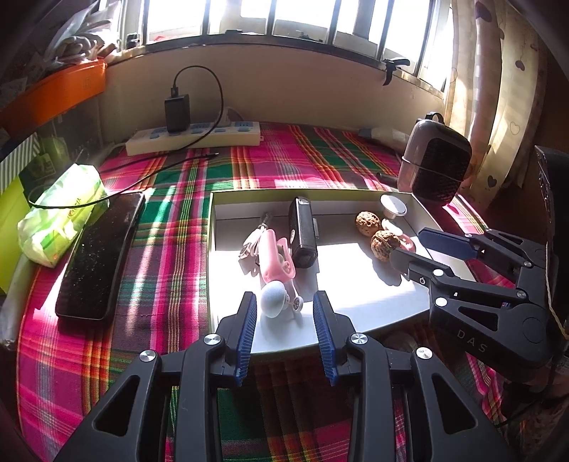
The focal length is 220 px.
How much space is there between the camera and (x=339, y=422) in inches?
4.19

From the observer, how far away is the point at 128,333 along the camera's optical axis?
12.6cm

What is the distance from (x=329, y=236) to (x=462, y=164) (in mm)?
255

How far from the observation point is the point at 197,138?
32.6 cm

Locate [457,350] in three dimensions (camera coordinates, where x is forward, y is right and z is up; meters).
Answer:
(0.143, 0.168, -0.106)

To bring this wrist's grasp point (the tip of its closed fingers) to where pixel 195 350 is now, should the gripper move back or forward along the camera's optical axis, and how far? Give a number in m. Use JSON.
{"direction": "back", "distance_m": 0.061}

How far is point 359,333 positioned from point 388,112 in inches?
24.16

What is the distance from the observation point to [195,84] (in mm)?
353

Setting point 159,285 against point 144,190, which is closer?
point 159,285

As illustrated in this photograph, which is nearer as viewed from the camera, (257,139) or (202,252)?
(202,252)

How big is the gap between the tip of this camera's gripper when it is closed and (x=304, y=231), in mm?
70

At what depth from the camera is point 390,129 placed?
437 mm

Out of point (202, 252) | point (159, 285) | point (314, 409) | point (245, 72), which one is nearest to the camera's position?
point (314, 409)

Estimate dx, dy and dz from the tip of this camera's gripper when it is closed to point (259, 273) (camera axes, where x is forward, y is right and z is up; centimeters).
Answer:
(5.0, -2.0, 0.9)

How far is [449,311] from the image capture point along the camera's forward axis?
8.4cm

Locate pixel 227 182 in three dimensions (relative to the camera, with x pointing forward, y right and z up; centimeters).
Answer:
(26.5, -7.3, 7.5)

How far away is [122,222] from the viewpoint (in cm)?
18.4

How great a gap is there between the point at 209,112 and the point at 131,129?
199 millimetres

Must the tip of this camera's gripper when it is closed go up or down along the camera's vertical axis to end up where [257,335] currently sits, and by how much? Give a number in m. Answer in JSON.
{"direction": "down", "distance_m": 0.031}

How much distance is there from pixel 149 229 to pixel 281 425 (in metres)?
0.21

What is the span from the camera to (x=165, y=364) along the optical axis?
0.07 metres

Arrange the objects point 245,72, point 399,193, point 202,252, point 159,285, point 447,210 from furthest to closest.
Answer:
point 245,72, point 447,210, point 399,193, point 202,252, point 159,285

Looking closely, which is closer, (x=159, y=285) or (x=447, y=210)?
(x=159, y=285)

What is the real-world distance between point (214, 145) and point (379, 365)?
380mm

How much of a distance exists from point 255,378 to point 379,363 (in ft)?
0.31

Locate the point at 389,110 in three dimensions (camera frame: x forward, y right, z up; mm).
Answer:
(471, 287, 359)

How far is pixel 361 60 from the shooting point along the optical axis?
368 mm
